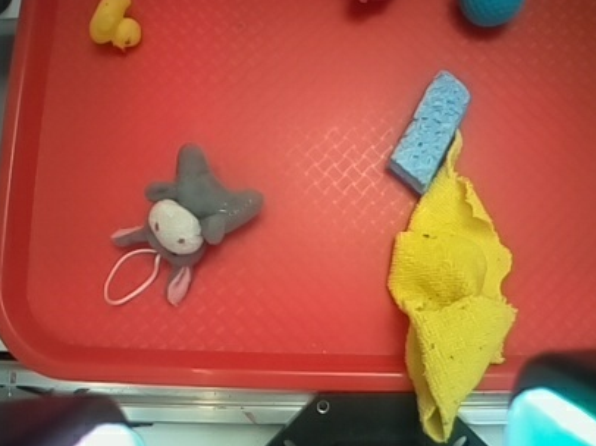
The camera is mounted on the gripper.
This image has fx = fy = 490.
Operator: How long would a straight line from the grey plush mouse at <187, 216> to the small glossy yellow rubber duck at <112, 21> be, in inches? Leave out the unit.
Robot: 5.3
Operator: What depth would a depth sensor at the camera report for the small glossy yellow rubber duck at <112, 21>, in inches? Leave out the unit.
Robot: 12.0
Operator: Estimate the camera's range to the red plastic tray at <326, 357>. (in inches) Leave out the unit.
Robot: 11.4
Operator: How far from the camera would you say the blue rectangular sponge at <430, 131> is, in inches? Leave out the unit.
Robot: 11.2
Operator: What's the distance to the grey plush mouse at <187, 216> from the camera position, in inches? Leave out the unit.
Robot: 11.1
Operator: As seen in the photo, which lies farther from the camera: the soft yellow cloth at <451, 288> or point <176, 137>?
Robot: point <176, 137>
Operator: In this image, which is closer: point <444, 412> or point <240, 219>?
Robot: point <444, 412>
